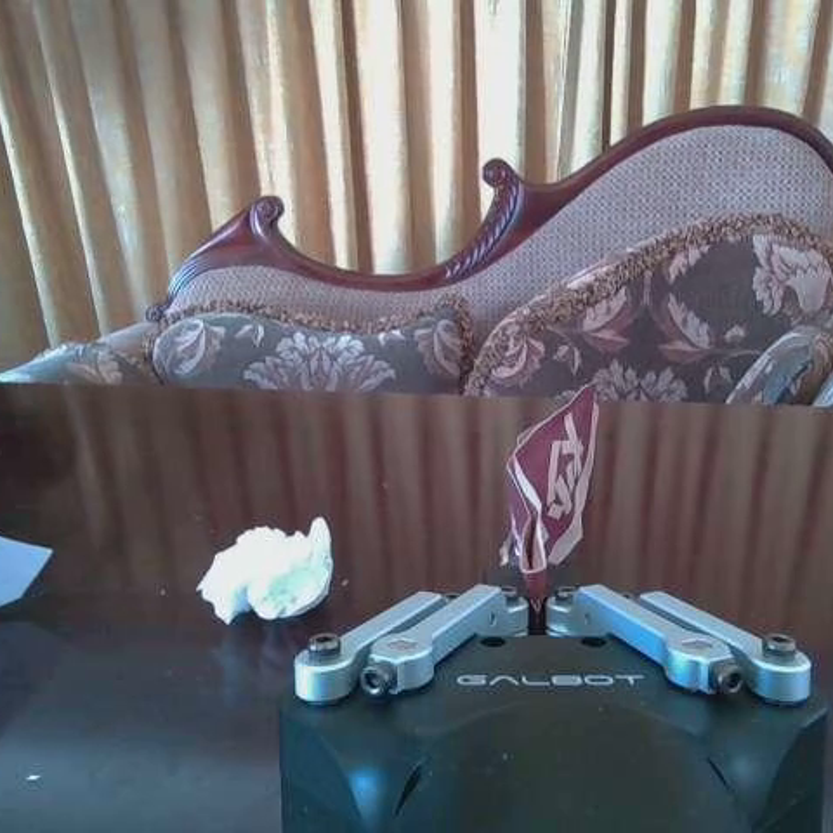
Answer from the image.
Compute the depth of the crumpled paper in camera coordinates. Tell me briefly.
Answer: Looks like 24.3 centimeters.
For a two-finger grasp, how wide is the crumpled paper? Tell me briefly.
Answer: Best guess: 4.7 centimeters.
